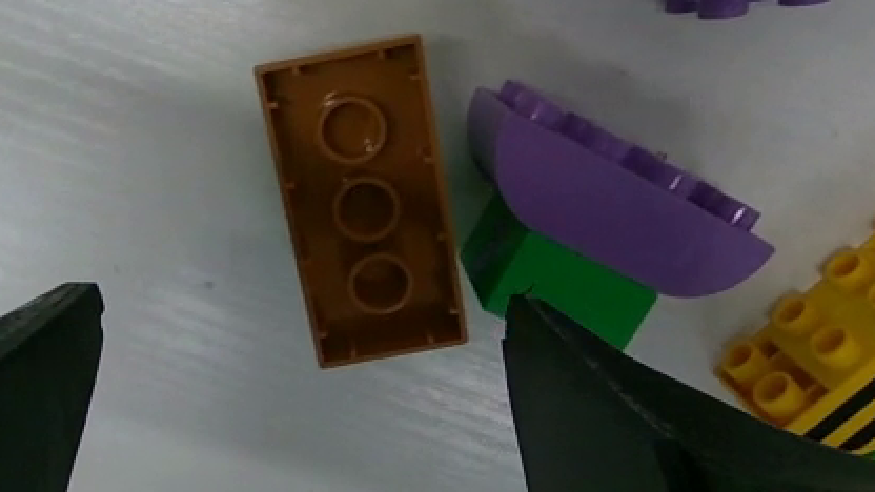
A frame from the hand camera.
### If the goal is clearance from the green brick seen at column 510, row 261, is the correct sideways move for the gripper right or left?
left

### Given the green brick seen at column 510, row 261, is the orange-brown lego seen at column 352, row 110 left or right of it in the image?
left

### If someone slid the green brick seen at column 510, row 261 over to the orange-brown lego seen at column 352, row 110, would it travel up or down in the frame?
up

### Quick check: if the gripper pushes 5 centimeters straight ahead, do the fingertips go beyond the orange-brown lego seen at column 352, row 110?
yes

